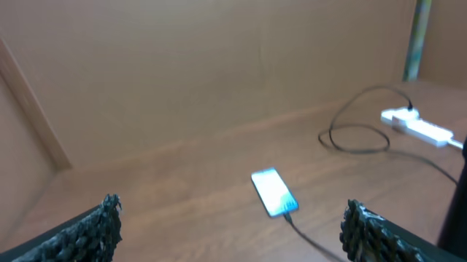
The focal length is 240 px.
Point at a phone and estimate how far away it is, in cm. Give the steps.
Pixel: (279, 202)
Edges: (260, 198), (285, 186)
Size in the image = √((285 - 260)² + (198 - 186)²) = 28 px
True size ≈ 7.2 cm
Depth = focal length · true size / size in the image = 240 · 7.2 / 28 = 61.7 cm
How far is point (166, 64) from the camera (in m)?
0.853
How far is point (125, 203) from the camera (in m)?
0.682
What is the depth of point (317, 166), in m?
0.683
